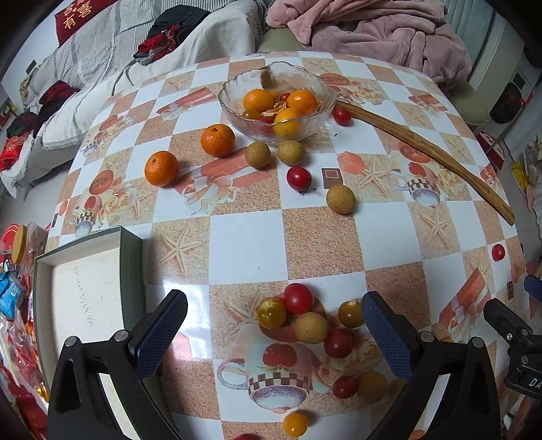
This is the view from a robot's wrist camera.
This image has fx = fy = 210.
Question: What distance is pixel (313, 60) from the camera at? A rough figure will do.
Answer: From the viewpoint of this photo, pixel (313, 60) is 284 mm away.

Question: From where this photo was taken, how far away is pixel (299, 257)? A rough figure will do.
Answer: From the look of it, pixel (299, 257) is 171 mm from the camera.

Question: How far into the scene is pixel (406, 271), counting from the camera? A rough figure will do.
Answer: The photo places pixel (406, 271) at a depth of 161 mm.

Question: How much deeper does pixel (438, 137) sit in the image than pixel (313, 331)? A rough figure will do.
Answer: The additional distance from the camera to pixel (438, 137), beyond pixel (313, 331), is 92 mm.

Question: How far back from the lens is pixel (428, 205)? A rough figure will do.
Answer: The depth at pixel (428, 205) is 183 mm.

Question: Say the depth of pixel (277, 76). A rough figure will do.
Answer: Seen from the camera, pixel (277, 76) lies at a depth of 221 mm.

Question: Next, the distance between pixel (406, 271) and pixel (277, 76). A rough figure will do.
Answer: The straight-line distance between pixel (406, 271) and pixel (277, 76) is 275 mm.

